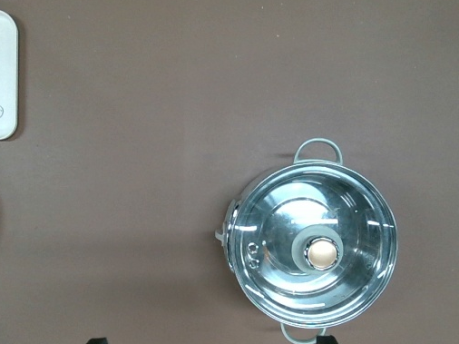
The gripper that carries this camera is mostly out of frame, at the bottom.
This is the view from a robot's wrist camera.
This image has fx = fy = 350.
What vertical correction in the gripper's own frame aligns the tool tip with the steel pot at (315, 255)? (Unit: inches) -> Shift 1.1 in down.
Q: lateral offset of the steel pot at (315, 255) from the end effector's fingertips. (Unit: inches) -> Should be 4.6 in right.
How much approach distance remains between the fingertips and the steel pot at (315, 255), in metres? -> Something like 0.291 m.
